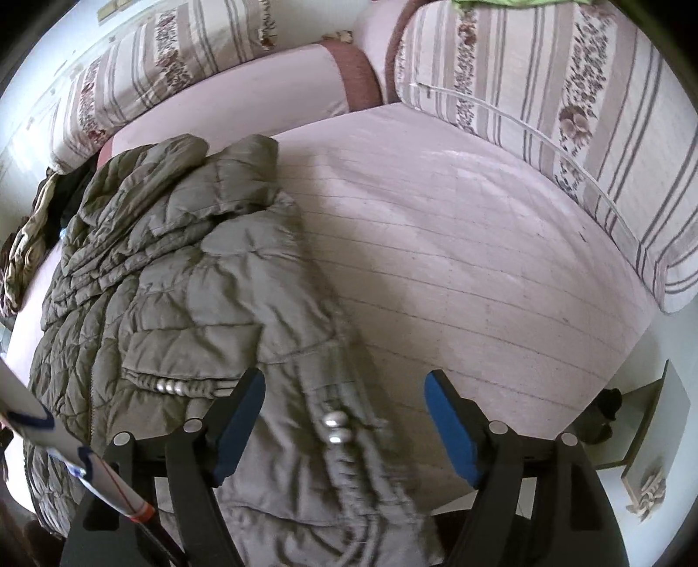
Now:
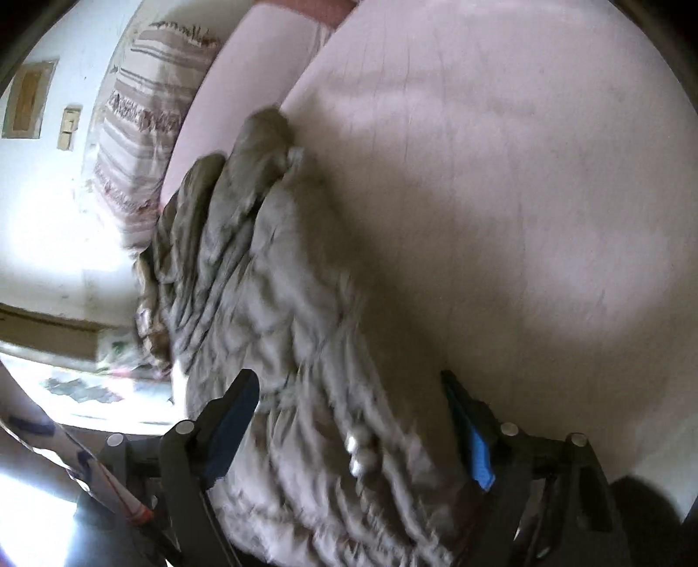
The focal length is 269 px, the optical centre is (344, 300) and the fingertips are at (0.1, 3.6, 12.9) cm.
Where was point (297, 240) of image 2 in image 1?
[301, 268]
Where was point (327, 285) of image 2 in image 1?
[325, 313]
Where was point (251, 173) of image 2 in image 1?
[243, 186]
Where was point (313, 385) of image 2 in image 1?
[284, 379]
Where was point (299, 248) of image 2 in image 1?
[302, 276]
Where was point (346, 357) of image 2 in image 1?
[331, 364]
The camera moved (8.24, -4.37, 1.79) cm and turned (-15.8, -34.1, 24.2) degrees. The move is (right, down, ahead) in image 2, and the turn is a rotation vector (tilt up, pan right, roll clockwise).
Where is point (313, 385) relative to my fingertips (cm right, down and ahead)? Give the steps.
Match in image 1: (284, 379)
Lens distortion: small
Without the rotation = (284, 379) rotated by (15.8, 34.1, -24.2) degrees = (469, 288)
Shift in x = 469 - 313 = 156 px
Pixels from centre = 469 - 344 = 125 px
Depth = (focal length · move right - pixels from centre · move ahead) / shift = (269 · 8.24 - 125 · 1.79) / 156 = (2216.56 - 223.75) / 156 = 1992.81 / 156 = 12.8 cm
Right of the camera ≈ -1.6 cm
Down from the camera ≈ 4.2 cm
Offset = (right, down, depth) - fingertips = (-1.6, 4.2, 12.8) - (0.1, 3.6, 12.9) = (-1.7, 0.6, -0.1) cm
Between the fingers? yes
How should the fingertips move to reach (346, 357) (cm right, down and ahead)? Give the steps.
Match in image 1: (331, 364)
Lens distortion: small
Without the rotation = (331, 364) rotated by (15.8, 34.1, -24.2) degrees = (518, 255)
Shift in x = 518 - 346 = 172 px
Pixels from centre = 518 - 344 = 174 px
Depth = (focal length · move right - pixels from centre · move ahead) / shift = (269 · 8.24 - 174 · 1.79) / 172 = (2216.56 - 311.46) / 172 = 1905.1 / 172 = 11.1 cm
Right of the camera = (x - centre x) · depth / focal length = (346 - 344) · 11.1 / 269 = 0.1 cm
Down from the camera = (y - centre y) · depth / focal length = (357 - 300) · 11.1 / 269 = 2.4 cm
Offset = (right, down, depth) - fingertips = (0.1, 2.4, 11.1) - (0.1, 3.6, 12.9) = (0.0, -1.2, -1.8) cm
Between the fingers? maybe
